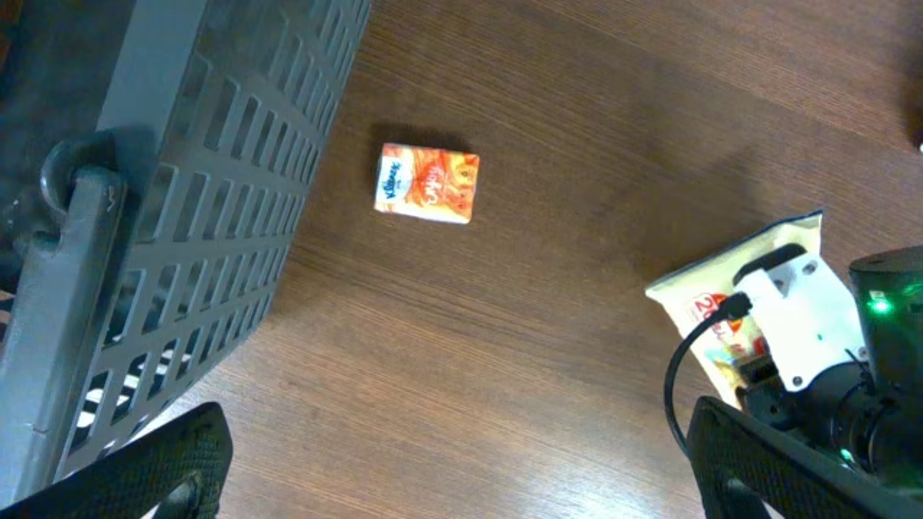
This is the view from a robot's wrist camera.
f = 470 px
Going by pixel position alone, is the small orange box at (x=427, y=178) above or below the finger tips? In the camera image, the small orange box at (x=427, y=178) is above the finger tips.
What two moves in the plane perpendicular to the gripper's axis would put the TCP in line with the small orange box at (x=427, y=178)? Go 2.7 cm left and 2.9 cm down.
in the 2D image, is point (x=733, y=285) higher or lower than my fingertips In the 2D image, point (x=733, y=285) appears higher than the fingertips.
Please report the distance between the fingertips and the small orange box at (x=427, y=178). That's about 28.0 cm.
